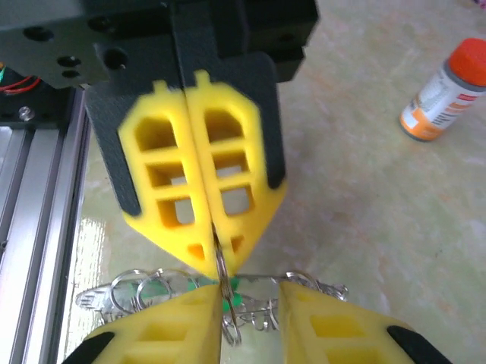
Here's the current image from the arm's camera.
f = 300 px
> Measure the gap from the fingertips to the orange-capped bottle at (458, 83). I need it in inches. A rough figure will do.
13 in
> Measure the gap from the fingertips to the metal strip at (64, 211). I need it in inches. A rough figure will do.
9 in
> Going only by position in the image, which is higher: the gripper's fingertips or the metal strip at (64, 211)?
the metal strip at (64, 211)
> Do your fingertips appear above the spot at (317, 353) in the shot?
yes
